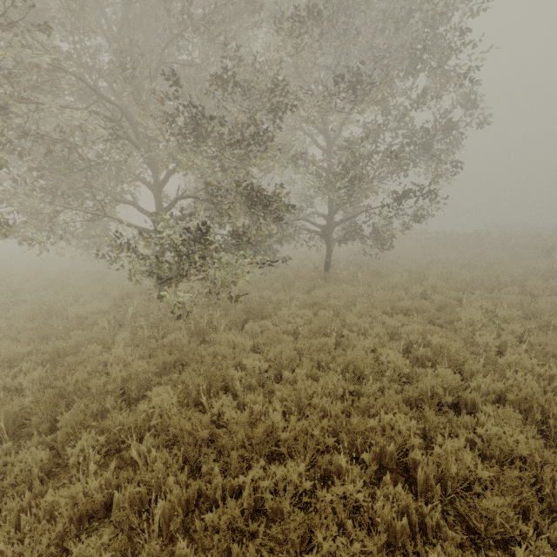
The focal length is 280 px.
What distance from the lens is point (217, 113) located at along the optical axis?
10.7 m

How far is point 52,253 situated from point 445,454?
30451 millimetres

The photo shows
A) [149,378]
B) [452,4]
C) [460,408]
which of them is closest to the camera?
[460,408]

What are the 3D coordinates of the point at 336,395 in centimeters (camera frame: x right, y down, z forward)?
(100, 202, 481)

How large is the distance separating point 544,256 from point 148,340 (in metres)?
23.7

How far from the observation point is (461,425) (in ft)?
13.4

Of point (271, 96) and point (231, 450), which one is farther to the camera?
point (271, 96)

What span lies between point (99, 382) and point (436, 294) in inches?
396

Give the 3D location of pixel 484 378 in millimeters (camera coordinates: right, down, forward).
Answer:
(3718, 1800, 5031)

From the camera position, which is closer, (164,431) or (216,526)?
(216,526)

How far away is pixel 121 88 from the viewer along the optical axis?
7004mm

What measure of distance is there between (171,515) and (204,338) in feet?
14.5

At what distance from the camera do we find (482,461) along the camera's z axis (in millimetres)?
3742

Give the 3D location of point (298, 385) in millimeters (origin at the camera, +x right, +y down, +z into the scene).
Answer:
(336, 1753, 4578)

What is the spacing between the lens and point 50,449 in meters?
4.05

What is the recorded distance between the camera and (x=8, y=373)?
18.8 feet

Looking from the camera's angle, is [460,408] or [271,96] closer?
[460,408]

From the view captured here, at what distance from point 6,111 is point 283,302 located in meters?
7.94

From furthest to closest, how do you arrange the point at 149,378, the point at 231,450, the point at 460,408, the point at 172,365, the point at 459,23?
the point at 459,23 > the point at 172,365 > the point at 149,378 > the point at 460,408 > the point at 231,450

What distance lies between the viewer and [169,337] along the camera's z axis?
6684 millimetres

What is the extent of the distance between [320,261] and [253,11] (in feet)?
37.5

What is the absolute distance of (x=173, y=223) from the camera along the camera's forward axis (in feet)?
34.6

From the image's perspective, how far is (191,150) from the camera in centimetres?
720
